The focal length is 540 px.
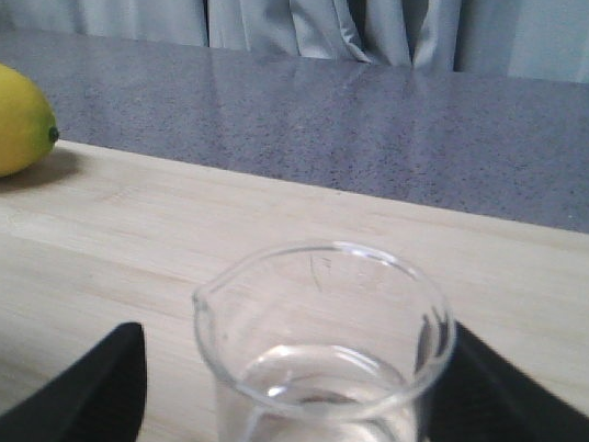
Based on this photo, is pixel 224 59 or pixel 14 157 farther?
pixel 224 59

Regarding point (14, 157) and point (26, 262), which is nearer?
point (26, 262)

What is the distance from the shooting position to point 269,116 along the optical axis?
0.430 meters

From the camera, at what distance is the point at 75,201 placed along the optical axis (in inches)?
10.64

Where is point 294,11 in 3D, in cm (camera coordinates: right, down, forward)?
(0.0, -23.0, 58.7)

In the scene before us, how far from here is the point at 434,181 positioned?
325 mm

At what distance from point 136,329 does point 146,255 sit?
124 mm

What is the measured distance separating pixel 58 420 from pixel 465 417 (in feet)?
0.212

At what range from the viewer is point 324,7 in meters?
0.559

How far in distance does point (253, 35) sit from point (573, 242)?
46.4 cm

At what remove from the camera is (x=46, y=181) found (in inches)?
11.38

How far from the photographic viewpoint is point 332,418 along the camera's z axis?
89mm

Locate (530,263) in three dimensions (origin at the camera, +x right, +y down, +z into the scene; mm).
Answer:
(95, 17, 218)

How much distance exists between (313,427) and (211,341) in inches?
1.22

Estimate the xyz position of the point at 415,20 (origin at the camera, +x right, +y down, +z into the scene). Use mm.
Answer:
(121, -201, 539)

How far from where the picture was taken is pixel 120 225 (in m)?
0.248

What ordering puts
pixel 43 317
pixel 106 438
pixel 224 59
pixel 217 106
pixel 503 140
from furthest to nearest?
pixel 224 59
pixel 217 106
pixel 503 140
pixel 43 317
pixel 106 438

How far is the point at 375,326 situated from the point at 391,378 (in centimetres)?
1.2

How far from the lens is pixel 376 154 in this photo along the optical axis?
36.3cm

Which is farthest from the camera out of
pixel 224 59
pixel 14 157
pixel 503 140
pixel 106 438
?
pixel 224 59

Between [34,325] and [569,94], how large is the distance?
45.4cm

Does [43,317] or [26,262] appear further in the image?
[26,262]

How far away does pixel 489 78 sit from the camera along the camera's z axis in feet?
1.693
